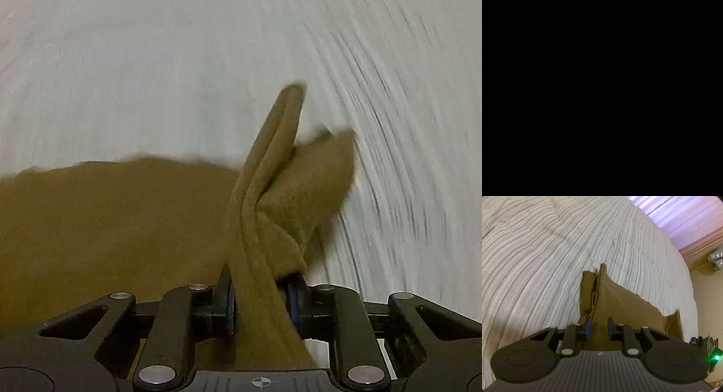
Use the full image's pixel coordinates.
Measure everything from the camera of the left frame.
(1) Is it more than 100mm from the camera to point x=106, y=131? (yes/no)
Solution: Yes
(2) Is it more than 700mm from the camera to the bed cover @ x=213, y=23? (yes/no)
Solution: No
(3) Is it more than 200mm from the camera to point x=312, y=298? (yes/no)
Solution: No
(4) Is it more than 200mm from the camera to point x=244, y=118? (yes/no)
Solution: Yes
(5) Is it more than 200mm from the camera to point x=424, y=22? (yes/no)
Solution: Yes
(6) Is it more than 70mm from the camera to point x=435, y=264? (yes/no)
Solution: Yes
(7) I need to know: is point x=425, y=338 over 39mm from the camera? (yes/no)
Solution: Yes
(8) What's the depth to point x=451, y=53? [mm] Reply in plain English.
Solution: 287mm, roughly.
